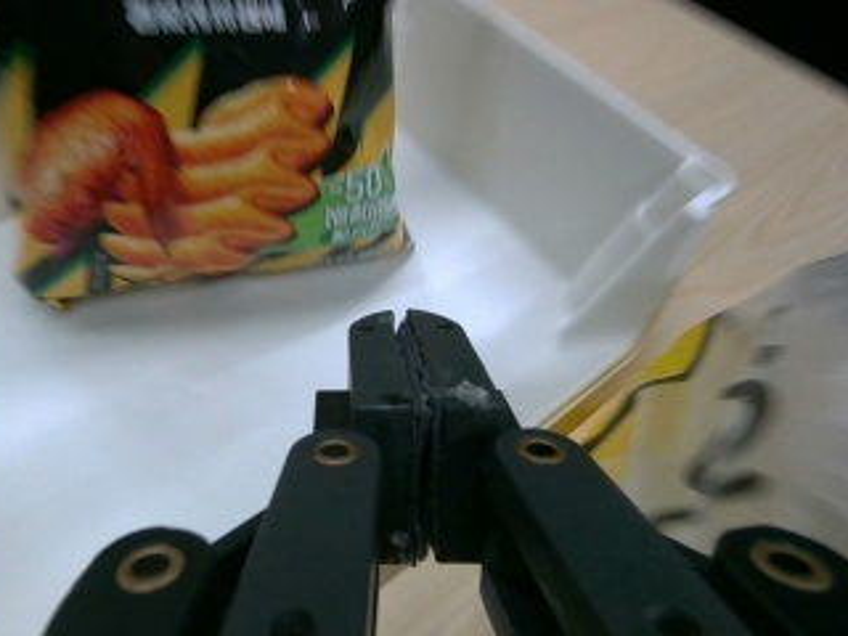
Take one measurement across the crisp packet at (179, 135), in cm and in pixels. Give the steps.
Physical size ≈ 12.0 cm
Opposite edges: (0, 153), (393, 114)
Size in the image = sqrt((393 - 0)^2 + (153 - 114)^2) = 395 px
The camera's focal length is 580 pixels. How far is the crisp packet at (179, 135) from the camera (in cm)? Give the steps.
Distance = focal length * physical size / size in the image = 580 * 12.0 / 395 = 17.6 cm
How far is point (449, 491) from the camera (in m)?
0.081
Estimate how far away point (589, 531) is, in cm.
5.8
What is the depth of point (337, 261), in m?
0.252
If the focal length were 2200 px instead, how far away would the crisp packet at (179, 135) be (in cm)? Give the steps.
Distance = focal length * physical size / size in the image = 2200 * 12.0 / 395 = 66.8 cm
